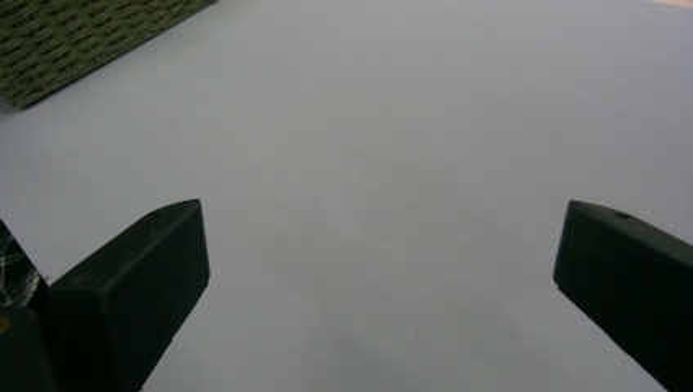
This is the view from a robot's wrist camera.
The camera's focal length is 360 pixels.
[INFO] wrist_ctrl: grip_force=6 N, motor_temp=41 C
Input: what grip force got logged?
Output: 6 N
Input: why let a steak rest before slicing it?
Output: Resting helps the meat hold on to its juices when you cut it.
Input: From the basket at <80, 41>, how far is the surface at <520, 316>?
Output: The distance is about 44.9 cm.
Input: Please tell me the depth of the surface at <549, 200> as seen from the camera.
Output: It's about 22.3 cm away.
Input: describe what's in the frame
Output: Two dark gripper fingers are open over a mostly bare, pale surface, with a green woven item in the top-left corner and a bit of dark patterned cloth at the left edge.
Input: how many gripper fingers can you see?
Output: Two gripper fingers are visible.
Input: Pick the nearer of the surface at <520, 316> and the basket at <80, 41>.
Output: The nearer one is the surface at <520, 316>.
Input: Which is further into the scene, the surface at <399, 239> or the surface at <272, 54>?
Output: It would be the surface at <272, 54>.
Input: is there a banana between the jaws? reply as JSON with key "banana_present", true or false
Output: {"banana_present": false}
